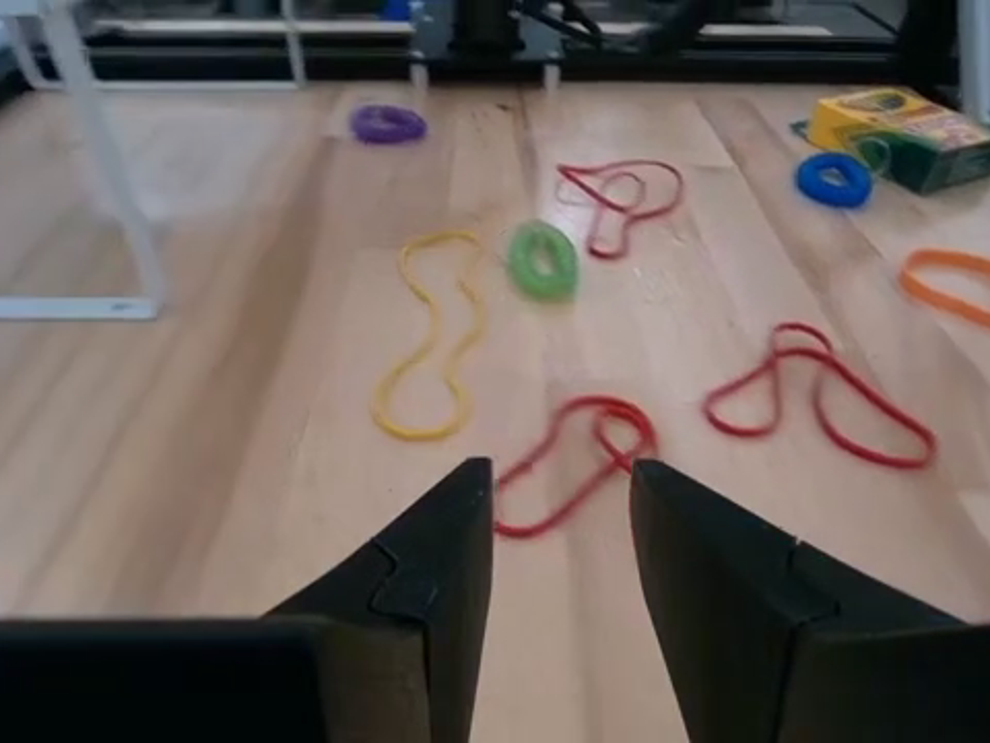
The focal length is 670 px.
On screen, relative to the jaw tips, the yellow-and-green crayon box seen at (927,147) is higher.
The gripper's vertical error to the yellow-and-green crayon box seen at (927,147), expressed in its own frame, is 1.9 in up.
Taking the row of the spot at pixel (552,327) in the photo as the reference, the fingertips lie below it.
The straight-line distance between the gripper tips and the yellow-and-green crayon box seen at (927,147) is 16.0 in.
